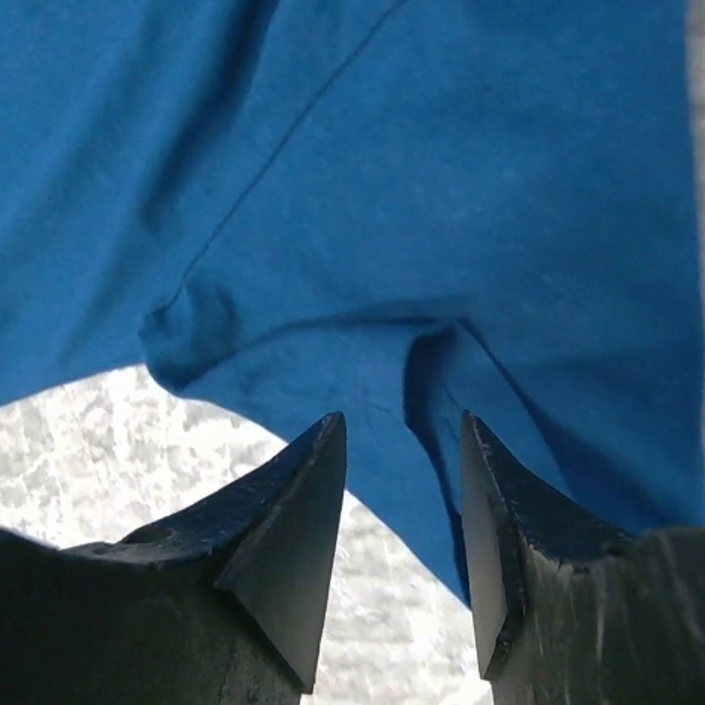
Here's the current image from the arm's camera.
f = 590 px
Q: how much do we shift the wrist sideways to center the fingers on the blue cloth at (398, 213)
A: Left by 2 millimetres.
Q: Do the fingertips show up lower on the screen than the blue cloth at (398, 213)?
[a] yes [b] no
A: [a] yes
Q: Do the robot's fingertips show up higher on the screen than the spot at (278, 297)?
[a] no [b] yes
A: [a] no
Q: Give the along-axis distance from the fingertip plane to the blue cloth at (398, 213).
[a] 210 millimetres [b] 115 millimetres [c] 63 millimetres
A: [c] 63 millimetres
